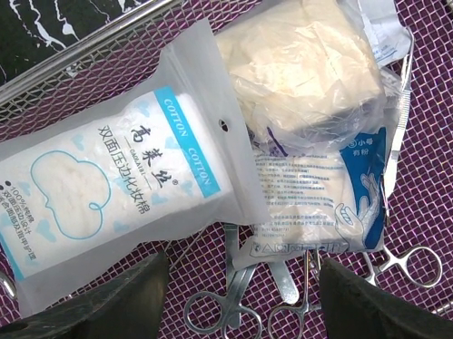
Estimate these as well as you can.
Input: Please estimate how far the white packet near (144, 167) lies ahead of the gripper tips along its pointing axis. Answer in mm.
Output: 57
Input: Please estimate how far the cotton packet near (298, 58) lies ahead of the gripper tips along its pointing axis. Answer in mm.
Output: 105
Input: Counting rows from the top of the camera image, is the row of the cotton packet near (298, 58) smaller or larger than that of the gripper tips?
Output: smaller
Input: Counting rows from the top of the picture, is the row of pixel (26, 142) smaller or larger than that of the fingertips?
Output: smaller
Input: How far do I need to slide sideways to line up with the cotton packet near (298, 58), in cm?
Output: right by 2.9
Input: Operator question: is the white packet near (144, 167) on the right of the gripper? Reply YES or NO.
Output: NO
